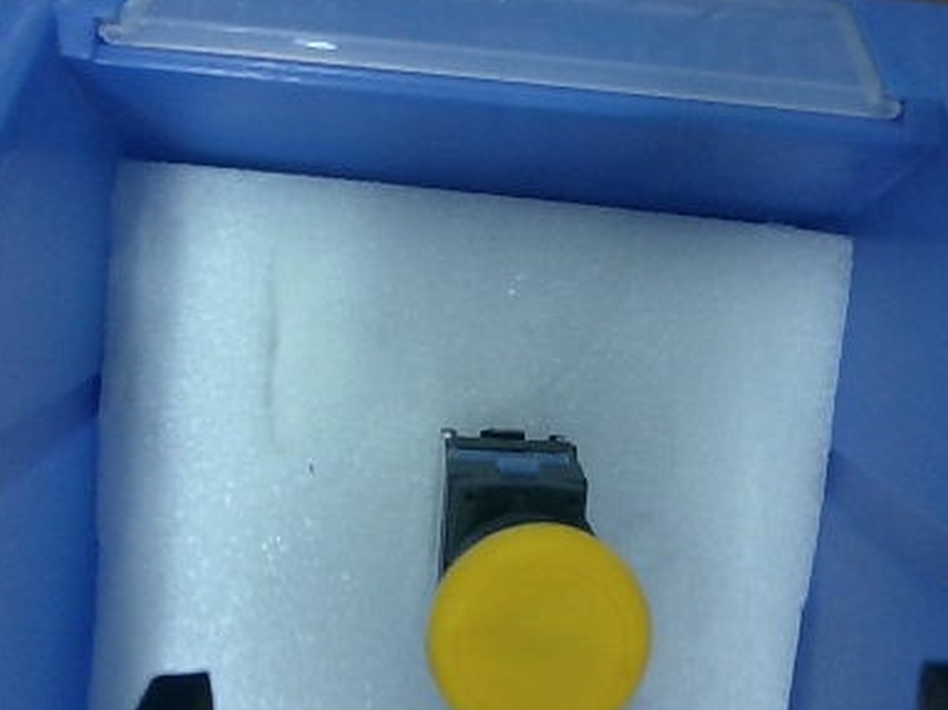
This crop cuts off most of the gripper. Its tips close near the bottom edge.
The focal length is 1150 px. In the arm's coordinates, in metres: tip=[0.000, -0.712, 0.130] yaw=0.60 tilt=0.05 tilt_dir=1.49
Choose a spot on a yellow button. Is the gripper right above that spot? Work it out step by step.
Yellow button: at (540, 632)
Spot straight below the gripper: (537, 614)
Error right in the picture ≈ 0.001 m
Error up in the picture ≈ -0.003 m
Picture right, in the arm's axes = (cos(yaw), sin(yaw)) = (cos(0.60), sin(0.60)) = (0.825, 0.565)
Picture up, in the arm's axes = (-sin(yaw), cos(yaw)) = (-0.565, 0.825)
Move = error right × picture right + error up × picture up = 0.001 × (0.825, 0.565) + (-0.003) × (-0.565, 0.825) = (0.003, -0.002) m
Goal = tip + move = (0.000, -0.712) + (0.003, -0.002) = (0.003, -0.714) m
Length of the move = √(0.003² + (-0.002)²) = 0.004 m
Lined up (within 0.02 m)? 0.004 < 0.02, so yes
